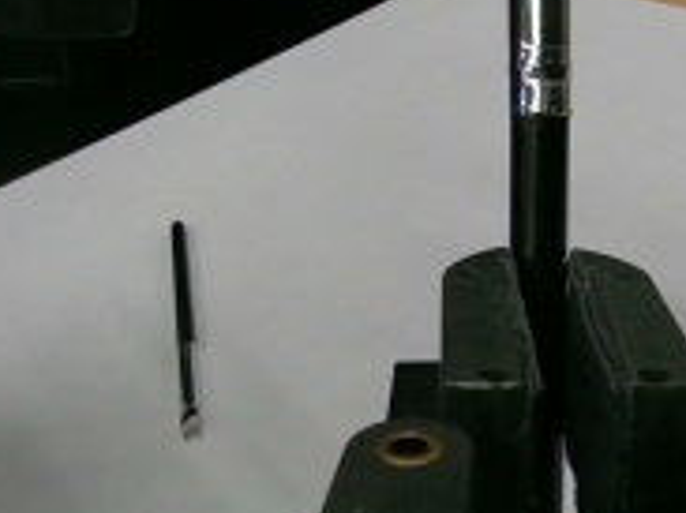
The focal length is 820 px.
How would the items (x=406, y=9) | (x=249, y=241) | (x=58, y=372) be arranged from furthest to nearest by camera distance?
(x=406, y=9) → (x=249, y=241) → (x=58, y=372)

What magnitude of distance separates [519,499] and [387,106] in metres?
0.419

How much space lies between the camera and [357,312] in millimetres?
338

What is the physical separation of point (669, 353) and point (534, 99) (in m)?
0.030

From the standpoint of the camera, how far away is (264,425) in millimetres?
304

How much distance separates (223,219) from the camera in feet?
1.402

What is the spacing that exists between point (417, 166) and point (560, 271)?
33.3 cm

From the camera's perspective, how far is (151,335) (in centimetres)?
36.6

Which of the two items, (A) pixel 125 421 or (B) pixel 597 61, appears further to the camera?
(B) pixel 597 61

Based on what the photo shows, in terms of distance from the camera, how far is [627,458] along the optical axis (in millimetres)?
72

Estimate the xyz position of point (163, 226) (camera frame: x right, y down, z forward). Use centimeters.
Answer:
(-9.0, -1.5, 43.7)

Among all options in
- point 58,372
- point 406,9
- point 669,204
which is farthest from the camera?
point 406,9

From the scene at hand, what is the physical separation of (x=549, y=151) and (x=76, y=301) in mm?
351

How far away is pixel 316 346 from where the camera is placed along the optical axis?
1.078 feet

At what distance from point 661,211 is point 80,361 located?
25.6 centimetres

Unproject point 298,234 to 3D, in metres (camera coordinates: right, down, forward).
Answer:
(-0.020, -0.011, 0.398)

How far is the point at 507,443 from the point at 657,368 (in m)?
0.016

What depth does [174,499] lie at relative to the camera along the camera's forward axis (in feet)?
0.943

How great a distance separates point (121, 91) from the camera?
4.333ft

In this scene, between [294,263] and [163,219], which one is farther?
[163,219]

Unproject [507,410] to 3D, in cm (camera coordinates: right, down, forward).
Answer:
(1.5, 1.4, 7.2)

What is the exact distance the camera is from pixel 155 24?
1310 mm

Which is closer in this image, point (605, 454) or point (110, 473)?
point (605, 454)
